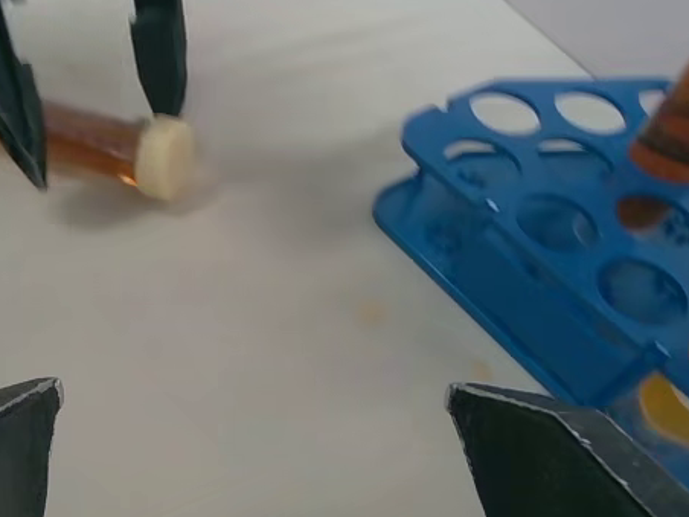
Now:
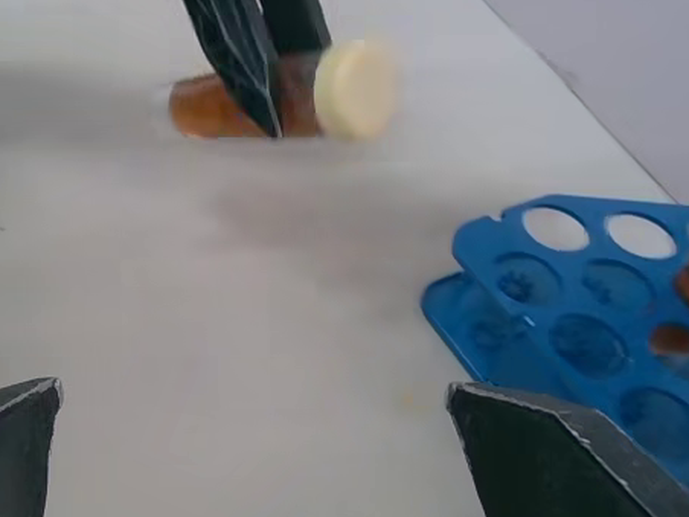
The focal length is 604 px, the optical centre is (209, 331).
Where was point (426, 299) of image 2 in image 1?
[378, 209]
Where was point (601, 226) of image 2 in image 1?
[551, 106]
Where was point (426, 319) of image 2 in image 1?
[380, 229]
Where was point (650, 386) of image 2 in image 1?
[624, 257]
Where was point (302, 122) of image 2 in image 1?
moved
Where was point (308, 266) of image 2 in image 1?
[250, 188]
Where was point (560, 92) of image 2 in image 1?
out of view
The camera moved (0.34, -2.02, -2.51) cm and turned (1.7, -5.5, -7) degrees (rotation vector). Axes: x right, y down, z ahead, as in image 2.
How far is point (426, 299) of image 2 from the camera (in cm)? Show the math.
Same point in image 1: (378, 209)
Lens distortion: small
With the camera's turn undone = (378, 209) rotated by (-1.7, 5.5, 7) degrees = (454, 249)
Shift in y = 249 - 299 = -50 px
Pixels from centre = 249 - 331 = -82 px
Depth = (focal length * move down - pixels from centre * move ahead) / shift = (604 * (-2.02) - (-82) * (-2.51)) / (-50) = (-1220.08 - 205.82) / (-50) = -1425.9 / (-50) = 28.5 cm
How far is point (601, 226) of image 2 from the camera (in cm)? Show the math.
Same point in image 1: (551, 106)
Lens distortion: small
With the camera's turn undone = (551, 106) rotated by (-1.7, 5.5, 7) degrees = (654, 162)
Shift in y = 162 - 226 = -64 px
Pixels from centre = 162 - 331 = -169 px
Depth = (focal length * move down - pixels from centre * move ahead) / shift = (604 * (-2.02) - (-169) * (-2.51)) / (-64) = (-1220.08 - 424.19) / (-64) = -1644.27 / (-64) = 25.7 cm
